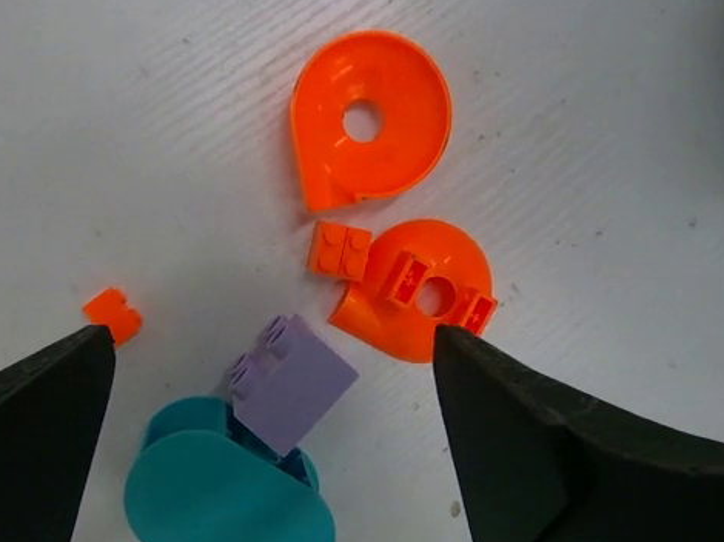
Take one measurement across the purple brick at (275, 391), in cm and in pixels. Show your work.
Physical size ≈ 3.1 cm
Opposite edges: (245, 424), (322, 342)
Apparent size = √((322 - 245)² + (424 - 342)²) = 112 px
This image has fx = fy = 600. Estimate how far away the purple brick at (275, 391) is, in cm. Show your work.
Distance from the camera = focal length × physical size / apparent size = 600 × 3.1 / 112 = 16.6 cm
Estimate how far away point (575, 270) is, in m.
0.204
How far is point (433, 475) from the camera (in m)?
0.206
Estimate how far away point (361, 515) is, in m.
0.204
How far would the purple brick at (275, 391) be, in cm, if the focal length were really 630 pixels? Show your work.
Distance from the camera = focal length × physical size / apparent size = 630 × 3.1 / 112 = 17.4 cm
